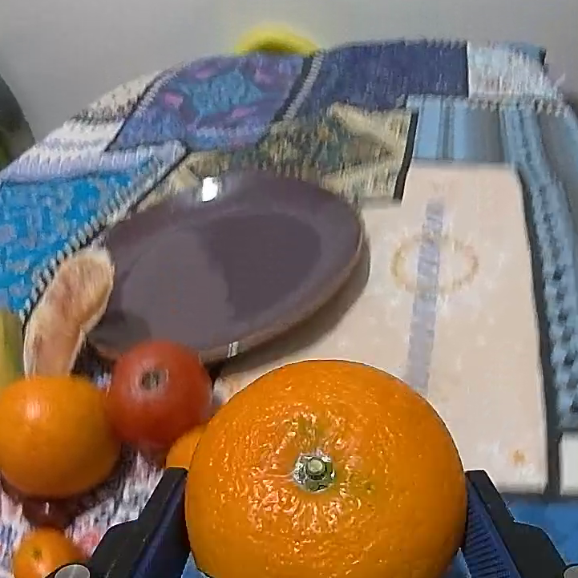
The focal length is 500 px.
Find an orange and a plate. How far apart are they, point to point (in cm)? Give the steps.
Orange: pixel (325, 497), depth ≈ 9.0 cm
Plate: pixel (249, 245), depth ≈ 32.5 cm
Gap across the image ≈ 11.3 cm
Depth gap = 32.5 - 9.0 = 23.5 cm
Distance = √(gap across the image² + depth gap²) = √(11.3² + 23.5²) = 26.1 cm
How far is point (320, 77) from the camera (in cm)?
56.3
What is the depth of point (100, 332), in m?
0.27
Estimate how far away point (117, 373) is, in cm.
20.7
